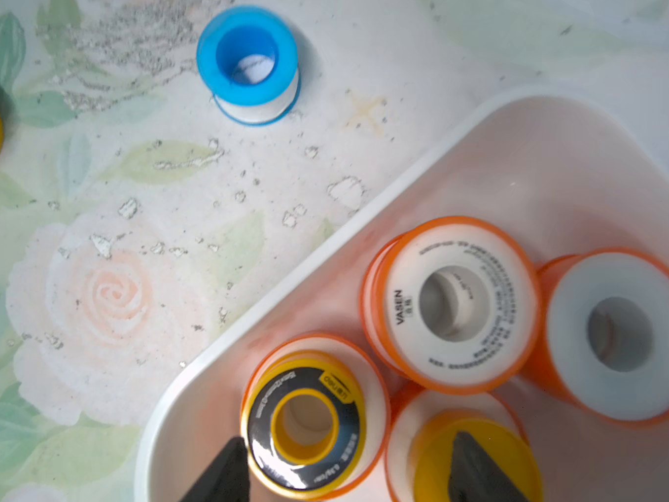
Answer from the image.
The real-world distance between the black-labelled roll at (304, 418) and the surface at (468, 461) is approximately 9 centimetres.
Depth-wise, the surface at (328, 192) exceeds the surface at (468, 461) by 12 centimetres.
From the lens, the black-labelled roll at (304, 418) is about 15 centimetres away.
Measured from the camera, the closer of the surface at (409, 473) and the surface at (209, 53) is the surface at (409, 473).
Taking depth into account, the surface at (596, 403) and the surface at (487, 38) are 21 centimetres apart.
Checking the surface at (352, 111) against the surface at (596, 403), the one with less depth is the surface at (596, 403).
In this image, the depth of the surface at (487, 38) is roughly 22 centimetres.
